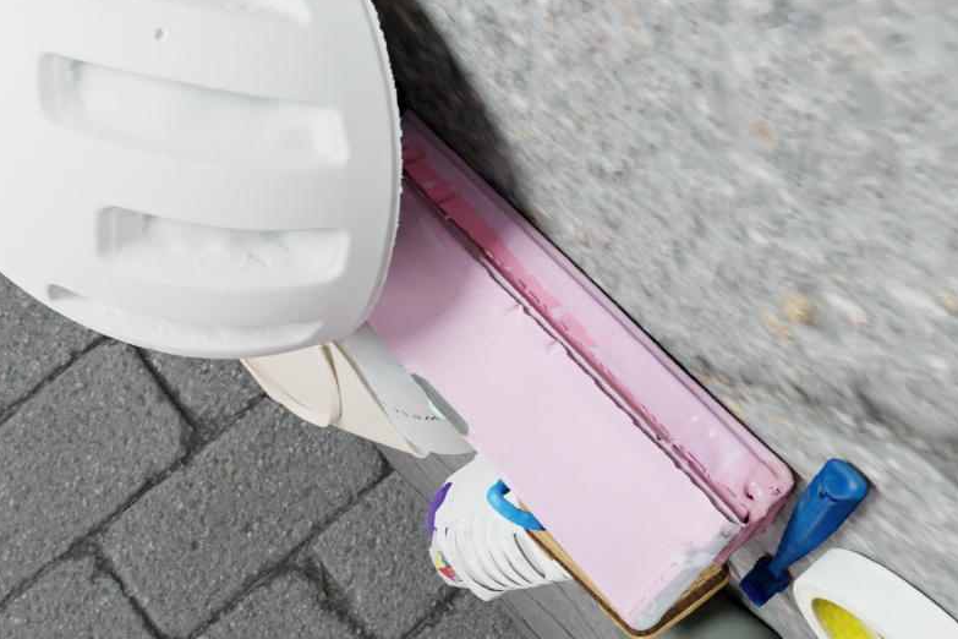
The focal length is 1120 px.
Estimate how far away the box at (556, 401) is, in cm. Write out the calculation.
Edges: (401, 121), (783, 503)
True size ≈ 22.9 cm
Size in the image = √((783 − 401)² + (503 − 121)²) = 540 px
Depth = focal length × true size / size in the image = 1120 × 22.9 / 540 = 47.5 cm
